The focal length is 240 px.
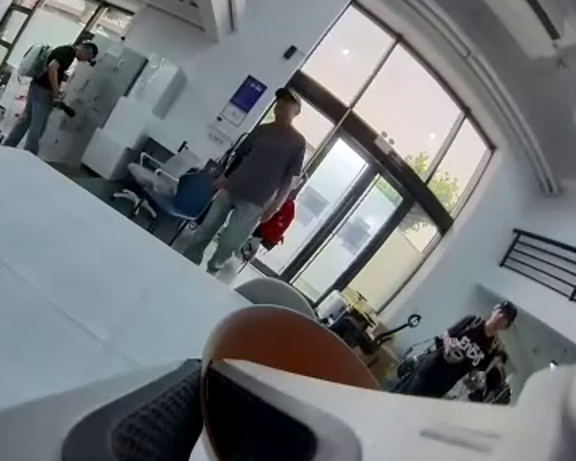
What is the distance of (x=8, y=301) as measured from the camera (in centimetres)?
11.5

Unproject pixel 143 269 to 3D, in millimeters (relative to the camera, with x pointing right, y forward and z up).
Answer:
(-227, 332, -63)

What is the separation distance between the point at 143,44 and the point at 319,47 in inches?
101.70

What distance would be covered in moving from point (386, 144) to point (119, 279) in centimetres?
420.4

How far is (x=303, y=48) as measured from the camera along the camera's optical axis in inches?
120.62

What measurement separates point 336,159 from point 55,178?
12.254ft

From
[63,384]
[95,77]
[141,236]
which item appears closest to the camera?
[63,384]

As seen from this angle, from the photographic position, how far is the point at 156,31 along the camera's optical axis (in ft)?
8.269

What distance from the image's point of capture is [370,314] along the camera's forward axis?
134.08 inches

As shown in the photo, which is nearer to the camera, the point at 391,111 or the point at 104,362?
the point at 104,362

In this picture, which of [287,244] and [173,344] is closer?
[173,344]

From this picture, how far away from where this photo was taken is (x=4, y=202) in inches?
7.06

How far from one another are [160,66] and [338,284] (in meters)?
4.081

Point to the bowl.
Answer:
[292, 343]

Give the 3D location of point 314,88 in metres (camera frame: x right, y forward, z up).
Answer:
(0.479, 3.396, 2.047)

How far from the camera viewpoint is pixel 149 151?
2.613 metres

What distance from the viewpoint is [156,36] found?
2.537m

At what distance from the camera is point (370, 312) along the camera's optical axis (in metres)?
3.435
